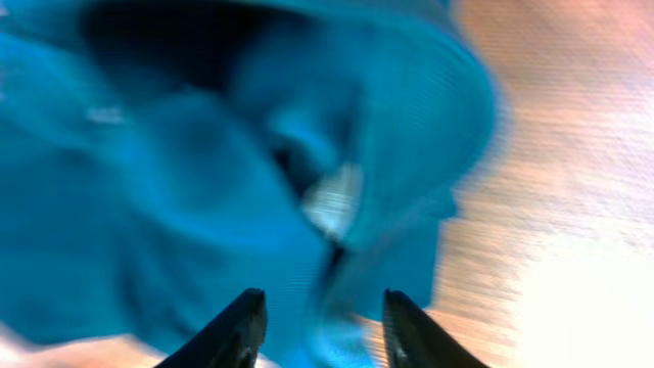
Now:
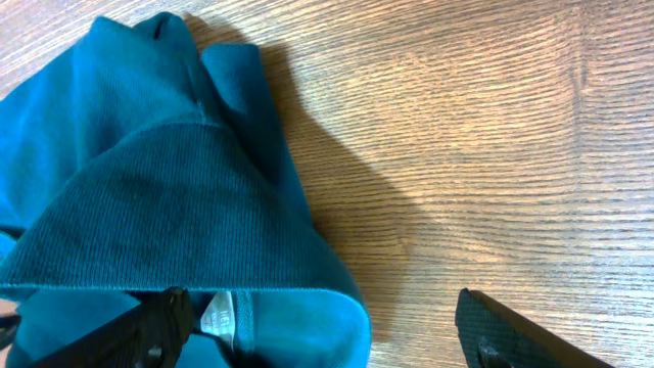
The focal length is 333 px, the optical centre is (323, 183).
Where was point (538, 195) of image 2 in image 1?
out of view
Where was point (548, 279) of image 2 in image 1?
out of view
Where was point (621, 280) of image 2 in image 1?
out of view
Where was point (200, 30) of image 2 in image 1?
out of view
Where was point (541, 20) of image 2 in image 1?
out of view
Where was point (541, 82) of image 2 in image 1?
out of view
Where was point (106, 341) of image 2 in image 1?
on the gripper
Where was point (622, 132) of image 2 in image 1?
out of view
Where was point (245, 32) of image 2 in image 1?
out of view
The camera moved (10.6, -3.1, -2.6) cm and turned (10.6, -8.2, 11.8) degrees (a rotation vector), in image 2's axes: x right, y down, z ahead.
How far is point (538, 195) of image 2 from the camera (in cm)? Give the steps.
Same point in image 1: out of view, so can't triangulate
Depth by eye ≈ 14.1 cm
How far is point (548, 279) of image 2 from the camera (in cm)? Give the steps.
Same point in image 1: out of view, so can't triangulate
Depth by eye ≈ 14.7 cm
